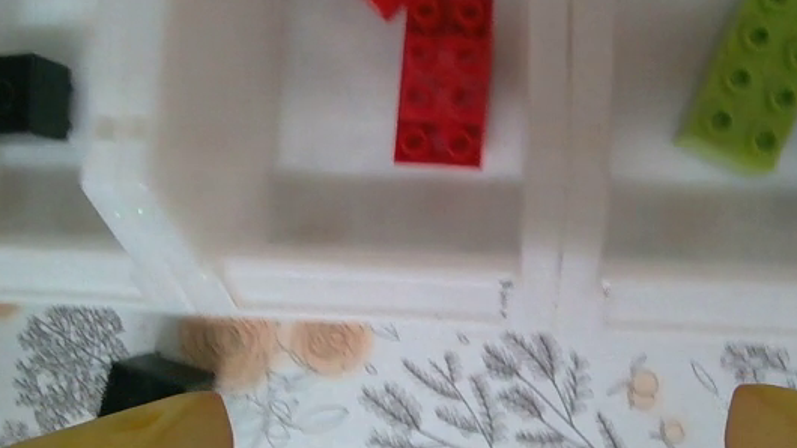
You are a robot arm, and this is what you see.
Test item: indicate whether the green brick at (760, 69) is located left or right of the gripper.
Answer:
Measured against the claw, the green brick at (760, 69) lies right.
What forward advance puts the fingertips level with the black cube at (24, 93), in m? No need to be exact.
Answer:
The fingertips would draw level with the black cube at (24, 93) after a forward move of 0.15 meters.
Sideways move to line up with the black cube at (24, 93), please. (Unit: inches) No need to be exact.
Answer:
With respect to the gripper tips, the lateral displacement of the black cube at (24, 93) is 7 inches to the left.
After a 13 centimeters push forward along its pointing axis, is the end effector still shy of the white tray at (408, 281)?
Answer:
No
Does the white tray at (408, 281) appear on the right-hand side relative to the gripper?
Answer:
No
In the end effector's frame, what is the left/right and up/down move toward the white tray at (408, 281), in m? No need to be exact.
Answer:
To line the gripper up with the white tray at (408, 281) in its own frame, it should move 0.02 meters to the left and 0.03 meters down.
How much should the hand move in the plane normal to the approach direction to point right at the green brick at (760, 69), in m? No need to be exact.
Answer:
To center the green brick at (760, 69) on the tool axis, the gripper moves 0.10 meters to the right and 0.03 meters up.
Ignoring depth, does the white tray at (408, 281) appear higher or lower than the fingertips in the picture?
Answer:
The white tray at (408, 281) is higher in the picture.
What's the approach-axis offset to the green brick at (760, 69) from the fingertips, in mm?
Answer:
The fingertips would draw level with the green brick at (760, 69) after a forward move of 128 millimeters.
